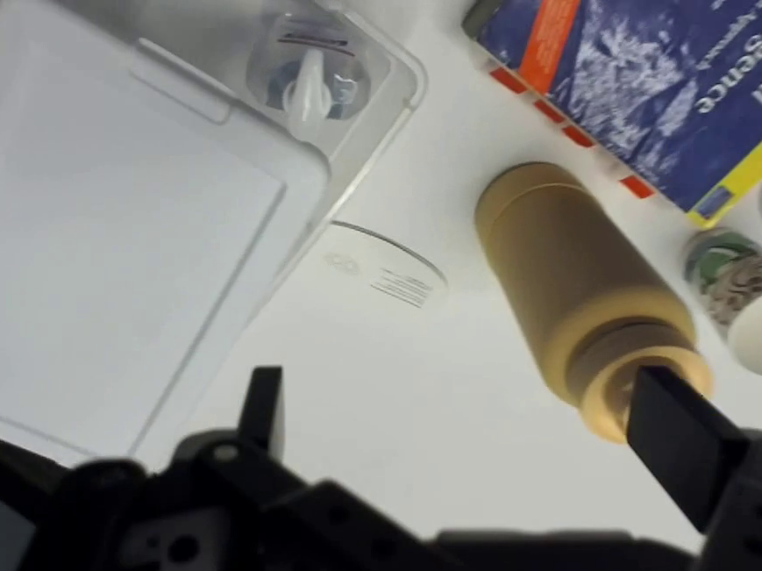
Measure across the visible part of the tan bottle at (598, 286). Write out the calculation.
Real size ~ 8.4 cm
Opposite edges: (520, 332), (645, 260)
Apparent size = sqrt((645 - 520)**2 + (332 - 260)**2) = 144 px
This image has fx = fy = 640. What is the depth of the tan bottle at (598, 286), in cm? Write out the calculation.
Distance from the camera = focal length * real size / apparent size = 640 * 8.4 / 144 = 37.3 cm
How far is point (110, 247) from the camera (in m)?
0.41
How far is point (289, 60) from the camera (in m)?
0.37
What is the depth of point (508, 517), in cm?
77.5
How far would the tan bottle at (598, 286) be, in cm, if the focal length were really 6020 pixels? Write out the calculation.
Distance from the camera = focal length * real size / apparent size = 6020 * 8.4 / 144 = 351.2 cm
